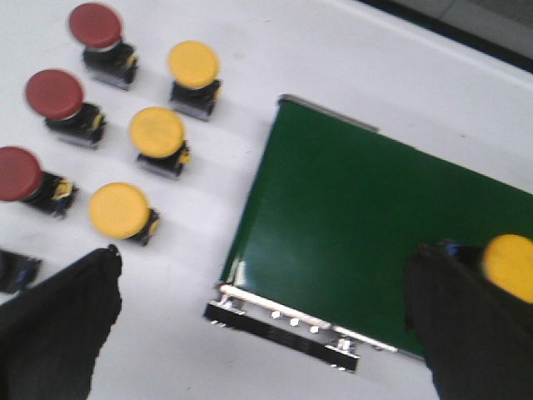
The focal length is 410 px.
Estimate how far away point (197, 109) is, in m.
0.348
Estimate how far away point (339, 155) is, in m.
0.309
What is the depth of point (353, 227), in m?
0.297
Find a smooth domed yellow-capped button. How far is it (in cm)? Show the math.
Location: (156, 128)
Endpoints: (130, 132), (183, 132)
Apparent size = 183 - 130 = 53 px
Real size ~ 3.6 cm
Depth = focal length * real size / apparent size = 410 * 3.6 / 53 = 27.8 cm
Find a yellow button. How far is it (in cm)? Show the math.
Location: (193, 62)
Endpoints: (169, 65), (218, 65)
Apparent size = 218 - 169 = 49 px
Real size ~ 3.6 cm
Depth = focal length * real size / apparent size = 410 * 3.6 / 49 = 30.1 cm
